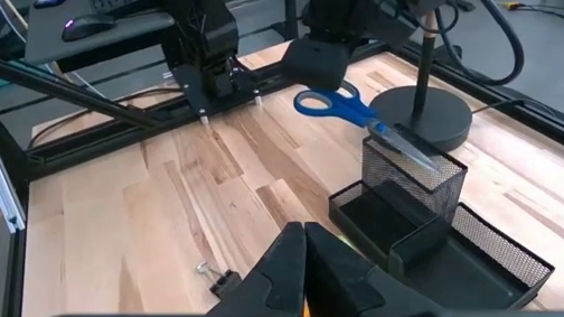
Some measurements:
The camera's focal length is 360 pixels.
The depth gap between the surface at column 473, row 166 and the farther surface at column 291, row 139 is 9.0 cm.
Checking the blue-handled scissors near column 334, row 103 against the surface at column 411, row 17, the farther from the camera turns out to be the blue-handled scissors near column 334, row 103.
The camera sees the surface at column 403, row 98 at a depth of 59.6 cm.
In this image, the depth of the surface at column 537, row 190 is roughly 45.8 cm.
The photo places the surface at column 507, row 147 at a depth of 52.3 cm.
The camera sees the surface at column 420, row 262 at a depth of 39.9 cm.
